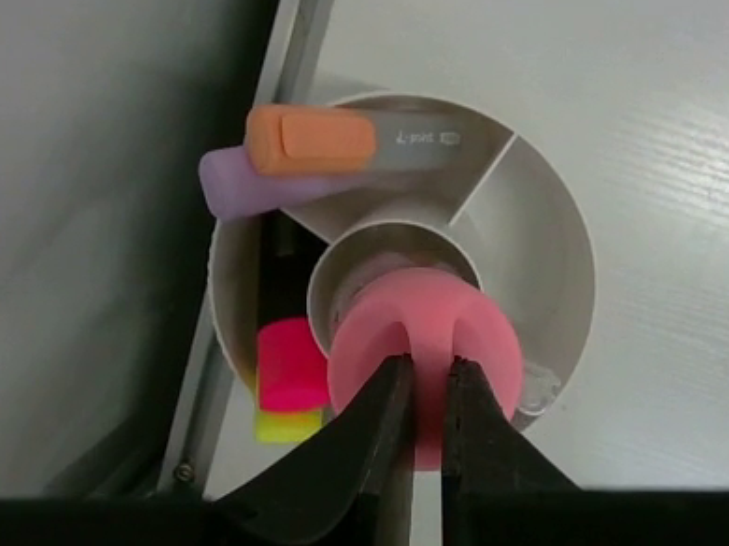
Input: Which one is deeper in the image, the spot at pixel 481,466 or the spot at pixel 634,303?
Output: Of the spot at pixel 634,303 and the spot at pixel 481,466, the camera is farther from the spot at pixel 634,303.
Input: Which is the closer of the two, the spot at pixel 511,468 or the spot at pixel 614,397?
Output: Comparing how far the spot at pixel 511,468 and the spot at pixel 614,397 are from the camera, the nearer is the spot at pixel 511,468.
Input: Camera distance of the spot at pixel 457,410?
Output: The spot at pixel 457,410 appears at a camera distance of 11.1 centimetres.
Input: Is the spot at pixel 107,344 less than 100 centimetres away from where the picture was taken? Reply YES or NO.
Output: YES.
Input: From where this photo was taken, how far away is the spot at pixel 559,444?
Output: From the lens, the spot at pixel 559,444 is about 37.7 centimetres away.
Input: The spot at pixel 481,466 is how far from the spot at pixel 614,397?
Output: The spot at pixel 614,397 and the spot at pixel 481,466 sit about 30.6 centimetres from each other.
